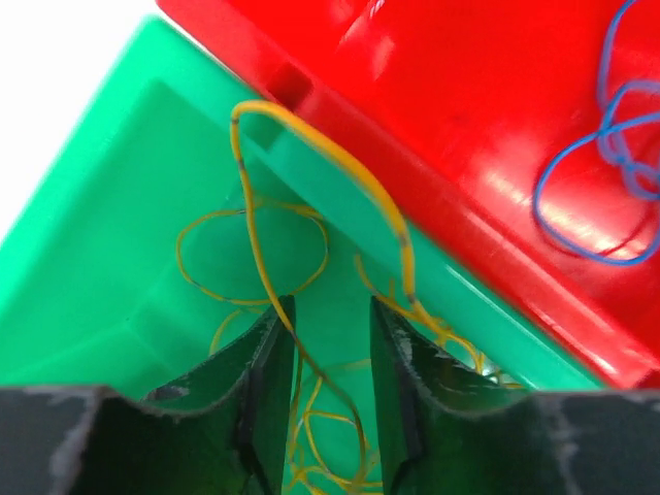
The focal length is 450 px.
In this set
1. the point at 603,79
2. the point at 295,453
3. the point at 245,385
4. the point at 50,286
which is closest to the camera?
the point at 245,385

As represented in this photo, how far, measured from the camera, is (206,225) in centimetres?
17.0

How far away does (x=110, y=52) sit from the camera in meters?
0.174

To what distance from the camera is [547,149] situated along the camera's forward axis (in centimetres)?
14.8

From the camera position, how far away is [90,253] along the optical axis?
0.117 metres

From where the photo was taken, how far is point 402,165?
8.5 cm

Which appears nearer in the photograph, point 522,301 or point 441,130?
point 522,301

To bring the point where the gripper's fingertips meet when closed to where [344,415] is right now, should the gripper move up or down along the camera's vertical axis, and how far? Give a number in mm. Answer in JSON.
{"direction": "down", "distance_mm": 45}

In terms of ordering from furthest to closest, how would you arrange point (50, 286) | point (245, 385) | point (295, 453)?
1. point (295, 453)
2. point (50, 286)
3. point (245, 385)

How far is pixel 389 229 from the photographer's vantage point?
0.087m

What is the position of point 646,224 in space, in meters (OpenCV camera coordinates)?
(0.105, -0.008, 0.145)

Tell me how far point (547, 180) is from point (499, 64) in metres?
0.042

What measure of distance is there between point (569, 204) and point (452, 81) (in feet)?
0.189

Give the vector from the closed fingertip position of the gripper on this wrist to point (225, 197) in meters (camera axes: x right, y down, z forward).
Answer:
(-0.039, -0.037, 0.015)

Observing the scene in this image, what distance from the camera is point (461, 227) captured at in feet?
0.275

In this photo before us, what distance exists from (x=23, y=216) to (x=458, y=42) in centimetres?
13.8

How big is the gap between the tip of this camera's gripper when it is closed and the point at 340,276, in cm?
1.9

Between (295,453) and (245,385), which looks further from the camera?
(295,453)

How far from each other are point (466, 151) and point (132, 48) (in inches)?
4.20

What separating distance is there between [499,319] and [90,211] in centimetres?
9.4

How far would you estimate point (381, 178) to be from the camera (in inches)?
3.38

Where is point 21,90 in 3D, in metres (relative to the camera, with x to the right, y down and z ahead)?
(-0.126, -0.064, 0.183)

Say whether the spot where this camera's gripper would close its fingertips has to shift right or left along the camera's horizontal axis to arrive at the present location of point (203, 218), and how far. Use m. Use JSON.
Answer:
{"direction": "left", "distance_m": 0.047}

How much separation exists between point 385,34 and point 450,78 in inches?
1.08

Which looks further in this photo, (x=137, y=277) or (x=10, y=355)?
(x=137, y=277)

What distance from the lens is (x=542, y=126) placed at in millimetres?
148

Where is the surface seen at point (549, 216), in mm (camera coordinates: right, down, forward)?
(75, -11, 150)
